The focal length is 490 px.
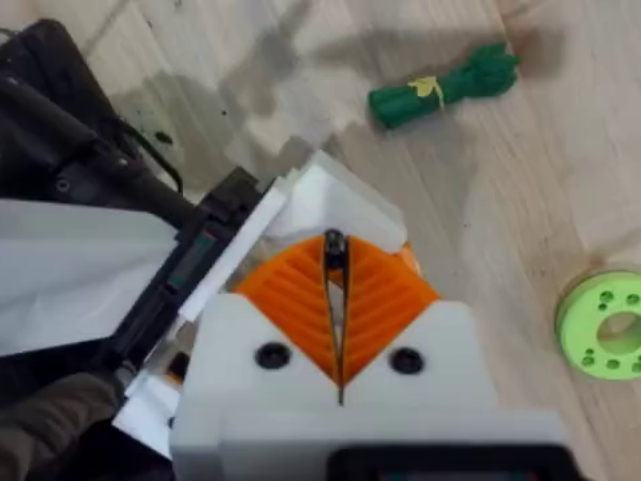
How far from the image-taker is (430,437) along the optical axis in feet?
0.34

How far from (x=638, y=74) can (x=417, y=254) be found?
20.1 cm

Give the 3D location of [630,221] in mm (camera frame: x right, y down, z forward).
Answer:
(236, -15, 367)

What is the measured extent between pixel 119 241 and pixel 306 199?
0.238 feet

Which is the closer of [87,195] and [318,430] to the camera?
[318,430]

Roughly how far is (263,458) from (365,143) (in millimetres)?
298

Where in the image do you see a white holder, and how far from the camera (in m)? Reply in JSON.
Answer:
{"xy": [342, 198], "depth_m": 0.199}

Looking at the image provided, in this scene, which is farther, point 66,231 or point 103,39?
point 103,39

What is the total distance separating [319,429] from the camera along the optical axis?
102 mm

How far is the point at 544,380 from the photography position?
41.9 cm

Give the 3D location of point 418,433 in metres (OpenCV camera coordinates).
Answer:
(0.021, 0.041, 0.103)

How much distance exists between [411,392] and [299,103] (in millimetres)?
287

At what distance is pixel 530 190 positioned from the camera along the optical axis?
368 mm

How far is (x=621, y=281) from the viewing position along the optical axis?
36.4 cm

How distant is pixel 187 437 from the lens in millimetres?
112

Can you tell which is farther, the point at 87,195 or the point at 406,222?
the point at 406,222

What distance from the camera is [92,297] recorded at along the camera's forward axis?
0.18 m

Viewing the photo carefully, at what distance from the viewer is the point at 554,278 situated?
1.274ft

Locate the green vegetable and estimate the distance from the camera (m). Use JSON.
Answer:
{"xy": [442, 87], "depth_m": 0.332}
